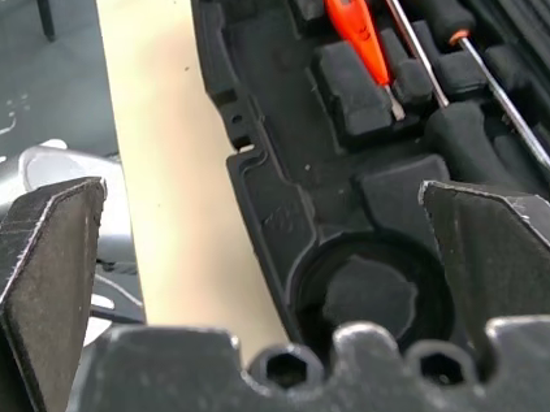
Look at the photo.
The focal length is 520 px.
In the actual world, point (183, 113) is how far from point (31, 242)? 20.8 centimetres
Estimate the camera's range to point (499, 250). 8.2 centimetres
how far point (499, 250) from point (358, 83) 16.3 centimetres
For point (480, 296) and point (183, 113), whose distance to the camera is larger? point (183, 113)
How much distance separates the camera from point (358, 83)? 23.2 centimetres
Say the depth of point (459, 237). 9.5 centimetres
